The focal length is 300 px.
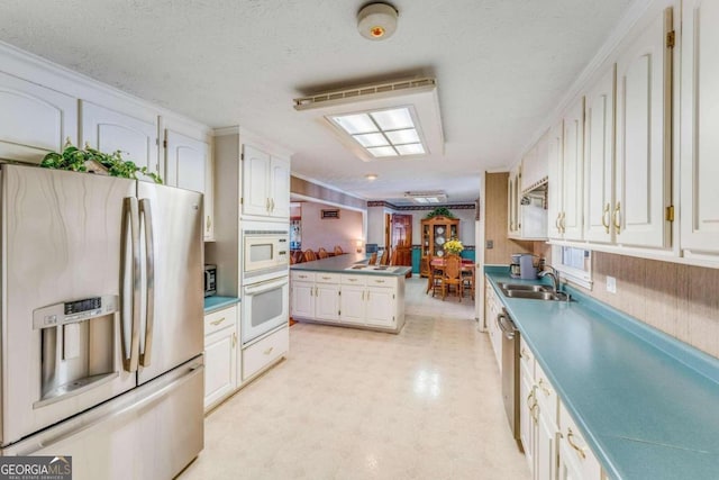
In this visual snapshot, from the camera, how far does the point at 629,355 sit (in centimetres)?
140

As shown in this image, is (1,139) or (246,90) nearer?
(1,139)

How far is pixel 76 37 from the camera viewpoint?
1.40 metres

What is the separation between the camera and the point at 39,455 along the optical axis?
3.85ft

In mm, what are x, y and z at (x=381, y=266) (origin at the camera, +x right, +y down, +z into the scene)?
(347, 427, 4699)

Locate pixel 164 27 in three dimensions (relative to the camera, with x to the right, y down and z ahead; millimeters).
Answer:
(-870, -948, 1325)

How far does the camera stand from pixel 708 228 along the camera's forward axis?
2.69 feet

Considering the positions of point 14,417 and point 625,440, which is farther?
point 14,417

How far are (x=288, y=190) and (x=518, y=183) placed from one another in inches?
104

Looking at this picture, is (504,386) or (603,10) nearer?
(603,10)

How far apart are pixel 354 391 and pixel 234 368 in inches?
42.3

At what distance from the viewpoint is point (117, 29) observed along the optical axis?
1345 mm

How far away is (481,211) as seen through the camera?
170 inches

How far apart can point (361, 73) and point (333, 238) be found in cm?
677

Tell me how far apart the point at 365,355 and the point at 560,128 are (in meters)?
2.86

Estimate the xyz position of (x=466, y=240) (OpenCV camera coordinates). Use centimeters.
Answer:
(327, 0, 906)

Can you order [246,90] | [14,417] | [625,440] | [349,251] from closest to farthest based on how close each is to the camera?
[625,440]
[14,417]
[246,90]
[349,251]

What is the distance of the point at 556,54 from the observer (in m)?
1.51

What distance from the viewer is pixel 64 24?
51.5 inches

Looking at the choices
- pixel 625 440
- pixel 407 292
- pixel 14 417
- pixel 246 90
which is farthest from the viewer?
pixel 407 292

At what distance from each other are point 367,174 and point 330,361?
2.71 meters

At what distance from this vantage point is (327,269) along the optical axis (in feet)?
14.6

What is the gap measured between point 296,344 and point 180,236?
8.08ft
